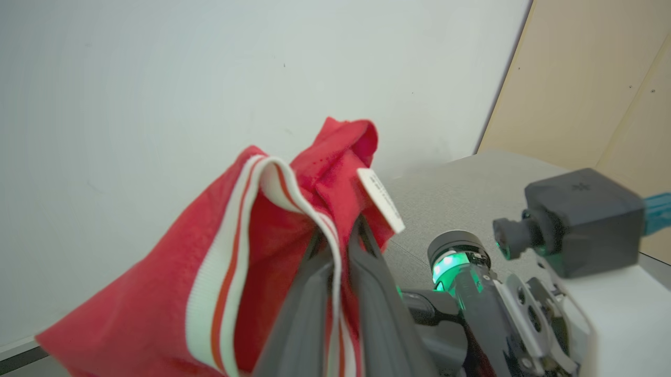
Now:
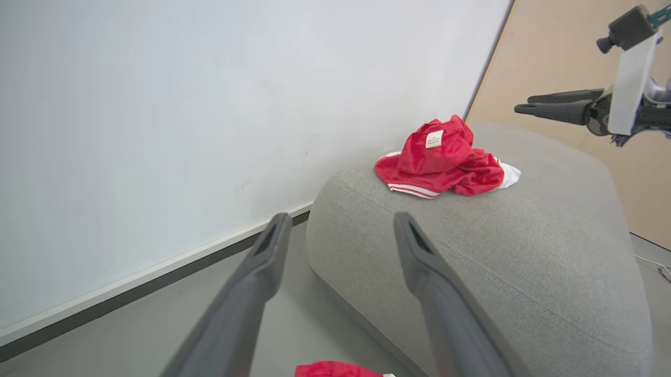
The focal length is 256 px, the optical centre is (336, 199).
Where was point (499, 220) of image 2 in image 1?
hidden
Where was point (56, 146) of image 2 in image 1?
[138, 192]
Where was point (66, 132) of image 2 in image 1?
[145, 182]
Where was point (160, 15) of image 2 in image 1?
[211, 101]
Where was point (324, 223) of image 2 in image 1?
hidden
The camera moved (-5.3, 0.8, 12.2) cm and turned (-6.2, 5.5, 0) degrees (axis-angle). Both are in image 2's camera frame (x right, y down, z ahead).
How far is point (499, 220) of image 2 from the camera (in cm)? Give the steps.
Match in image 1: hidden, so can't triangulate
Depth by eye ≈ 40.2 cm
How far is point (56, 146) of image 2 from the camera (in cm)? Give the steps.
Match in image 1: (138, 192)
Lens distortion: too large to triangulate
Depth by eye ≈ 34.2 cm
